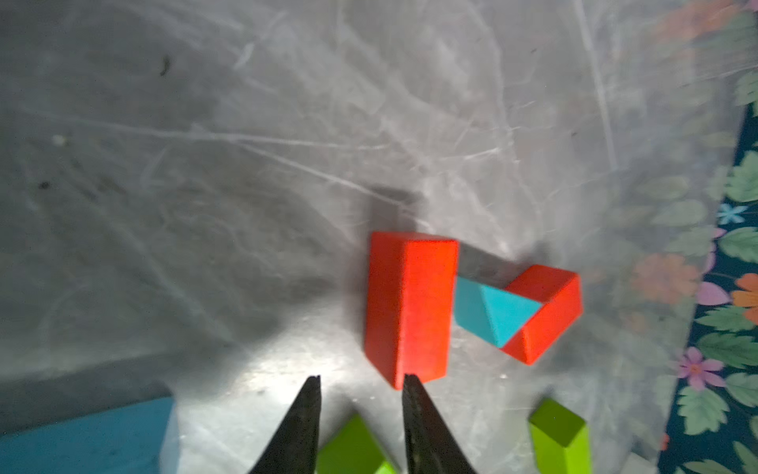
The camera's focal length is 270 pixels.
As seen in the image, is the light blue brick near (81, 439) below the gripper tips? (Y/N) Y
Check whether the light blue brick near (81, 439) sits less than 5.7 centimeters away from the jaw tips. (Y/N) N
